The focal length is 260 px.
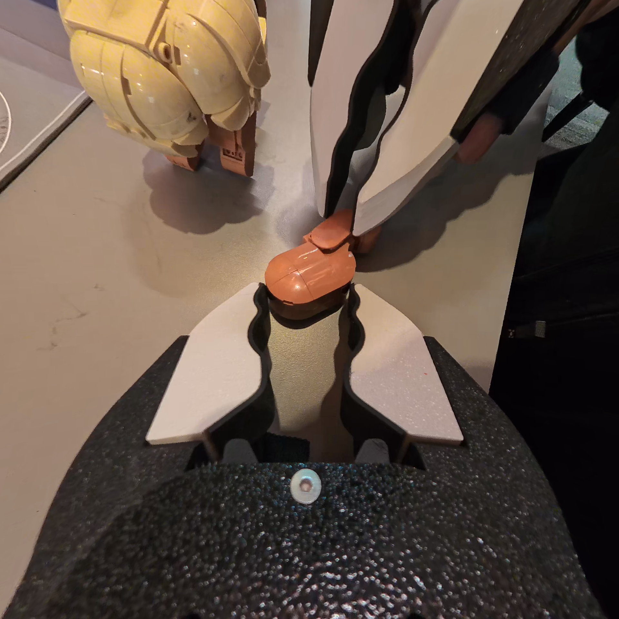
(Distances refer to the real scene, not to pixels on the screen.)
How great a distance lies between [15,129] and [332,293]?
0.716 feet

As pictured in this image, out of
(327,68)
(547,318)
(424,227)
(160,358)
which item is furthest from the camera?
(424,227)

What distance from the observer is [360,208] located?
0.397 feet

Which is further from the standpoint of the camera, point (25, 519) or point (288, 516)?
point (25, 519)

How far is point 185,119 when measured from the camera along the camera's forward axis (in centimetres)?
10.5

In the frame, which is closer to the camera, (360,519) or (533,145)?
(360,519)

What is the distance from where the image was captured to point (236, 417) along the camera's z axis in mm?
65

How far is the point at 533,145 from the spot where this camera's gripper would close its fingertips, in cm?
22.1

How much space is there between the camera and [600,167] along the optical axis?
0.476ft

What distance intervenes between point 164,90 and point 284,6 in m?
0.211

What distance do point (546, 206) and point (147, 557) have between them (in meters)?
0.261

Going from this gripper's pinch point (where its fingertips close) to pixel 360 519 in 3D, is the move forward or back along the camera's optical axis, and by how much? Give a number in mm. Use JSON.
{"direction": "back", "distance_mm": 98}

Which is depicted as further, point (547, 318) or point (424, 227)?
point (424, 227)

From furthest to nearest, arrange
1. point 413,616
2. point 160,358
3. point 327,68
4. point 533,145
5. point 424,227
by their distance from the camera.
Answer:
point 533,145 > point 424,227 > point 327,68 > point 160,358 > point 413,616

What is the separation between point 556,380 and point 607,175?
0.113 meters

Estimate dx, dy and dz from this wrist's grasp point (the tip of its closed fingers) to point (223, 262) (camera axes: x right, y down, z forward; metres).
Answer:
(-0.050, -0.016, 0.012)

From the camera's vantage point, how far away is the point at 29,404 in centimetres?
12.5

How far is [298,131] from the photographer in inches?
7.24

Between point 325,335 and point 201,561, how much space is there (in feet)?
0.378

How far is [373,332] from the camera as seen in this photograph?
0.304 feet

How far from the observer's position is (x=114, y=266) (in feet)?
0.480

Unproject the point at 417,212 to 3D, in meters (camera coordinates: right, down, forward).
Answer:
(0.074, -0.066, 0.177)

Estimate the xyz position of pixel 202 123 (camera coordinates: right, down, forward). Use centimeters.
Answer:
(-4.6, -8.1, 11.3)

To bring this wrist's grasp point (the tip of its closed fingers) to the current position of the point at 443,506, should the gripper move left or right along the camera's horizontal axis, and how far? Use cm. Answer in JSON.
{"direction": "right", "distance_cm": 2.5}

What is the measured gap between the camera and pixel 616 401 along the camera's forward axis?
10.9 cm

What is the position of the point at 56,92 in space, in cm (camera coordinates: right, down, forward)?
(-16.4, -14.1, 16.9)

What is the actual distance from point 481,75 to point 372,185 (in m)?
0.046
